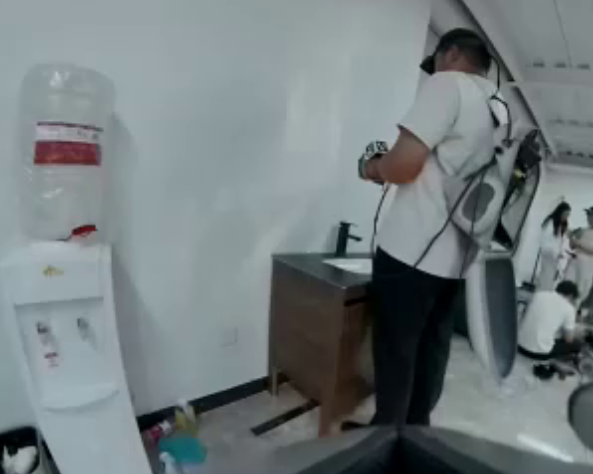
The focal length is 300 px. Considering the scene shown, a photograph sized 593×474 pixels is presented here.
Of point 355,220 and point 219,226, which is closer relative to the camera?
point 219,226

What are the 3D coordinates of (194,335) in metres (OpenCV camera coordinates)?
(-0.439, 0.396, 1.240)

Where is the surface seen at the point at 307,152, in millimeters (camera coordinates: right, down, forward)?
(42, -394, 1413)

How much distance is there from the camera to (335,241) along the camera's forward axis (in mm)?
1614

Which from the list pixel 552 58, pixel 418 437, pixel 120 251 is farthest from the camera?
pixel 552 58

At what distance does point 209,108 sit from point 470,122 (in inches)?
35.81

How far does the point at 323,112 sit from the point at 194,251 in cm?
85.2

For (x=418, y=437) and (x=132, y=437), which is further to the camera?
(x=132, y=437)

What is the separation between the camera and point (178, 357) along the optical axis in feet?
3.965

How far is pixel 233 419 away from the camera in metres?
1.256

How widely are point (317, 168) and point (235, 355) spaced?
3.150 ft

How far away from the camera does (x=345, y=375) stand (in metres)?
1.127

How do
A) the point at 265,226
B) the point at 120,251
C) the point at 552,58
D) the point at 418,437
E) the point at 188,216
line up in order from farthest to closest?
the point at 552,58
the point at 265,226
the point at 188,216
the point at 120,251
the point at 418,437

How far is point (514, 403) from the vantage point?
1365 mm

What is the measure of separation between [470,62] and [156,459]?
74.00 inches

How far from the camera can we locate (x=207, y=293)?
49.41 inches

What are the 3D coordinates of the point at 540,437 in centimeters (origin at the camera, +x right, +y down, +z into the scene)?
(126.7, 109.3, 104.6)

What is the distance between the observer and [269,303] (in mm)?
1434

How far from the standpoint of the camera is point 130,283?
1.072 m

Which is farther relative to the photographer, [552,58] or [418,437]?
[552,58]

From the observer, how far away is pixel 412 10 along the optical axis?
5.255ft

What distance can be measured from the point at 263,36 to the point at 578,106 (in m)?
4.380

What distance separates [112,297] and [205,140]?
0.640 m
